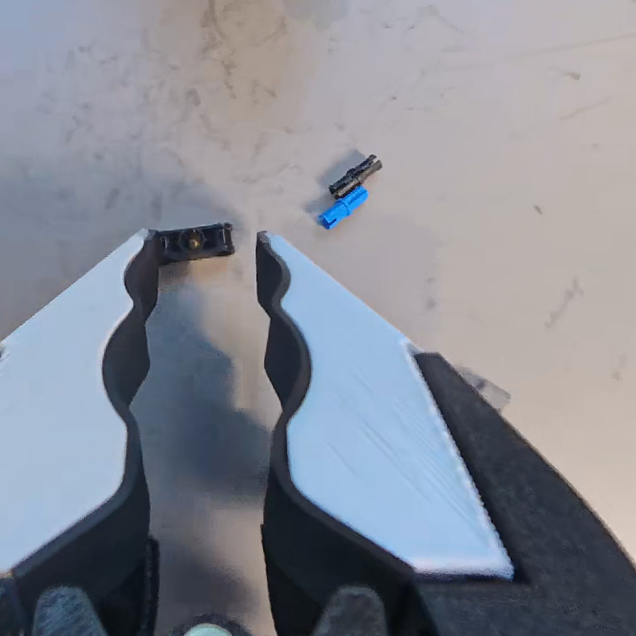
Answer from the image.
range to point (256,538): 14.9 centimetres
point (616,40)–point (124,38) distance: 15.1 centimetres
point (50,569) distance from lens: 6.0 centimetres
